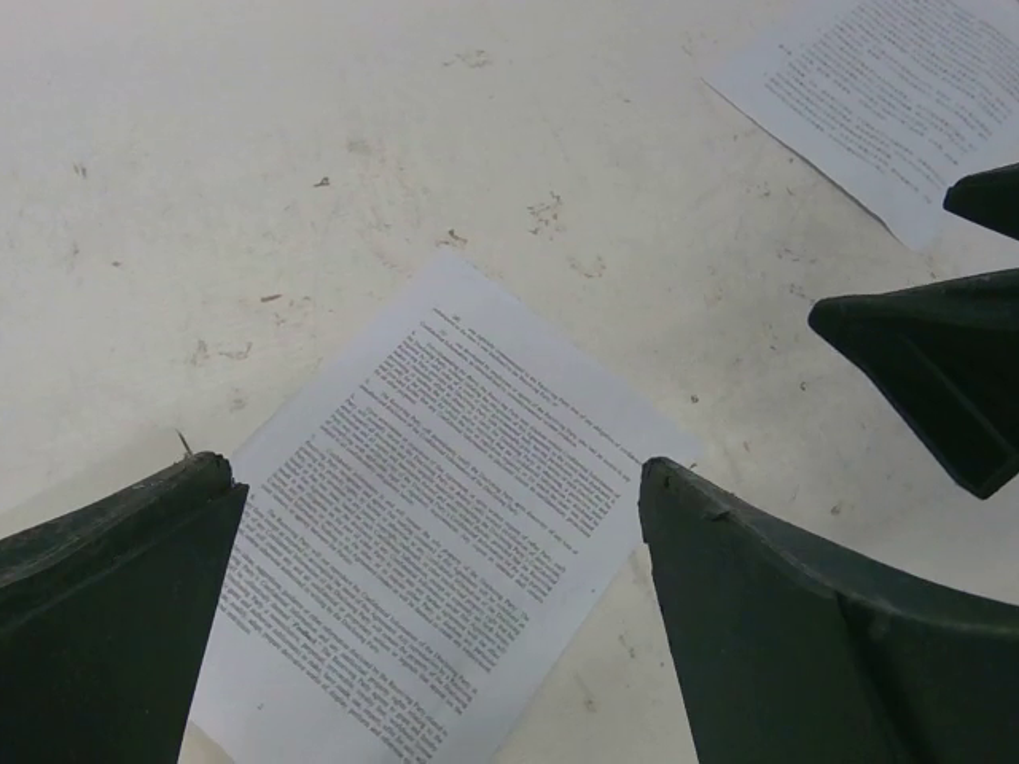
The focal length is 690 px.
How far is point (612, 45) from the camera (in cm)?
53.5
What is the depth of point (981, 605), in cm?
7.6
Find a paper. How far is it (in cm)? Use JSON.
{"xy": [440, 470], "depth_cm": 40.3}
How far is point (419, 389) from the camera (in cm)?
41.8
